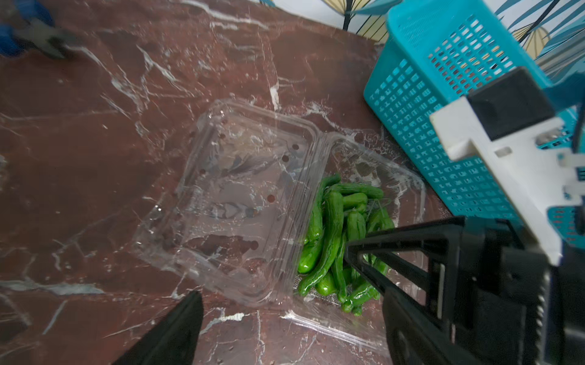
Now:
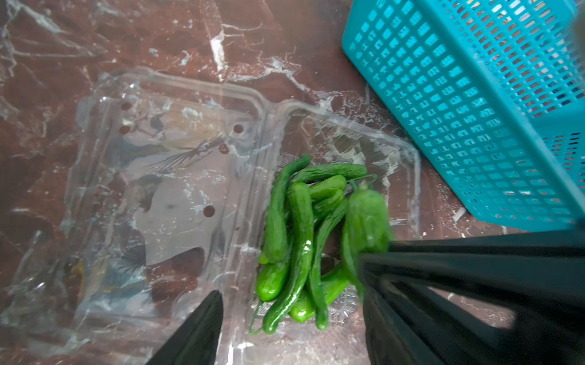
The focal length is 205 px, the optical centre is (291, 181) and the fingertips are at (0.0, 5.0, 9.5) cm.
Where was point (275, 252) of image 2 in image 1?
[314, 234]
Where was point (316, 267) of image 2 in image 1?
[340, 256]
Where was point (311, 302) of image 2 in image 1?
[334, 281]
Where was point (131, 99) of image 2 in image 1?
[218, 128]
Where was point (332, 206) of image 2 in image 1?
[358, 215]
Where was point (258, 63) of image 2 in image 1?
[302, 106]
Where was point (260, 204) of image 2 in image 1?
[302, 210]
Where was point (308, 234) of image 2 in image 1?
[338, 229]
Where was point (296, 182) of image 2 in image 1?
[332, 191]
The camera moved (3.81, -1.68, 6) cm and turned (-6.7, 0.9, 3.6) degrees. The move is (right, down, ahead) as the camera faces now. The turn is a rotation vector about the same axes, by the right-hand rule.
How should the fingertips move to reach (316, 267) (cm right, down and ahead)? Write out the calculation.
In image 1: (340, 256)
Lens distortion: small
With the camera's turn undone = (340, 256) rotated by (6.7, -0.9, -3.6) degrees = (339, 227)
Parallax in y = 227 - 267 = -40 px
Pixels from centre = 227 - 181 = 46 px
Depth = (focal length * move down - pixels from centre * move ahead) / parallax = (205 * (-1.68) - 46 * 6) / (-40) = (-344.4 - 276) / (-40) = -620.4 / (-40) = 15.5 cm
Right of the camera ≈ 1.8 cm
Down from the camera ≈ 6.1 cm
Offset = (right, down, depth) - fingertips = (1.8, 6.1, 15.5) - (0.0, 5.0, 9.5) = (1.8, 1.1, 6.0) cm
Would the fingertips close on that exact spot? no
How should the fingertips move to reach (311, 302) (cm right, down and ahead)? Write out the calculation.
In image 1: (334, 281)
Lens distortion: small
With the camera's turn undone = (334, 281) rotated by (6.7, -0.9, -3.6) degrees = (334, 250)
Parallax in y = 250 - 302 = -52 px
Pixels from centre = 250 - 181 = 69 px
Depth = (focal length * move down - pixels from centre * move ahead) / parallax = (205 * (-1.68) - 69 * 6) / (-52) = (-344.4 - 414) / (-52) = -758.4 / (-52) = 14.6 cm
Right of the camera ≈ 1.4 cm
Down from the camera ≈ 8.1 cm
Offset = (right, down, depth) - fingertips = (1.4, 8.1, 14.6) - (0.0, 5.0, 9.5) = (1.4, 3.1, 5.1) cm
Would the fingertips close on that exact spot? no
